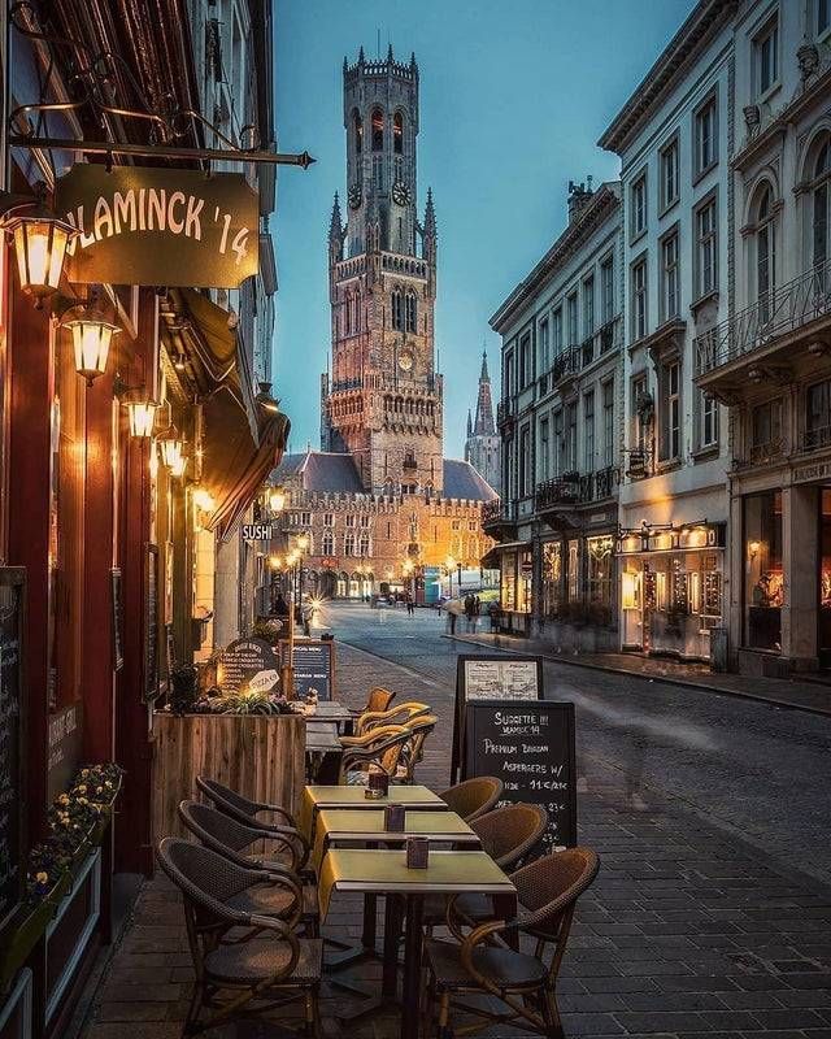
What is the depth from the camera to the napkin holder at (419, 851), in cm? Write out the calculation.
Edge pixels: (417, 836), (417, 870)
Physical span across the line of sight ≈ 15.7 cm
Span in pixels = 870 - 836 = 34 px
Focal length ≈ 1100 px
Depth = focal length × physical span / span in pixels = 1100 × 15.7 / 34 = 507.9 cm
